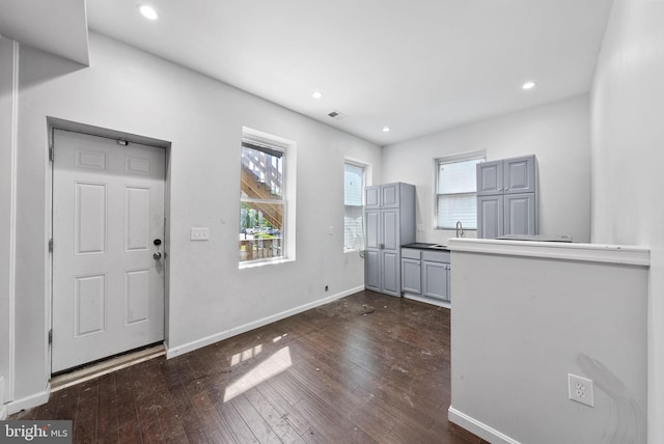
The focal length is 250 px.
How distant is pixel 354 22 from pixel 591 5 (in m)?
1.71

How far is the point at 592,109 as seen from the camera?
2775 mm

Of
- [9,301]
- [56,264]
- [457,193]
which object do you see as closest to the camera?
[9,301]

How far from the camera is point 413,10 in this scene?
1.87 meters

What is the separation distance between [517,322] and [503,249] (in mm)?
403

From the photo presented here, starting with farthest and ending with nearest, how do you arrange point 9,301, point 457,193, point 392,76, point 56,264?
point 457,193 > point 392,76 > point 56,264 > point 9,301

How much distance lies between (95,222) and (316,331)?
7.85ft

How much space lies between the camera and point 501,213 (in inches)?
133

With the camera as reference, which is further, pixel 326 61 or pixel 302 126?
pixel 302 126

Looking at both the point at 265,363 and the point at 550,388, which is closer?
the point at 550,388

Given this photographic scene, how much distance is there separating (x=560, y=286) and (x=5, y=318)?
3349 millimetres

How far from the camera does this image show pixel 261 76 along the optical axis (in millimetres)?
2678

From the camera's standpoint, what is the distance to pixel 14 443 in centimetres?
140

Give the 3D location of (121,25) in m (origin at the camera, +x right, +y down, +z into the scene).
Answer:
(-1.66, -1.55, 1.98)

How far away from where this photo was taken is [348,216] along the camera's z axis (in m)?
4.56

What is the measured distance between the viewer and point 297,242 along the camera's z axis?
351cm

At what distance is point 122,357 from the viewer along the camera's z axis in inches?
91.9

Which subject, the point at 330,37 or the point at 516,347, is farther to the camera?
the point at 330,37

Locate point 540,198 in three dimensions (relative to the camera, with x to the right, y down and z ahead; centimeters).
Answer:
(282, -32, 339)

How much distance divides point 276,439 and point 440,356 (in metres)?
1.63

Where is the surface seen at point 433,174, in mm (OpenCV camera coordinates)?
(1790, -835, 4438)

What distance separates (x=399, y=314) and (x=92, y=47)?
4181 millimetres

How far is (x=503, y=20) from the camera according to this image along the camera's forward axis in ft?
6.39
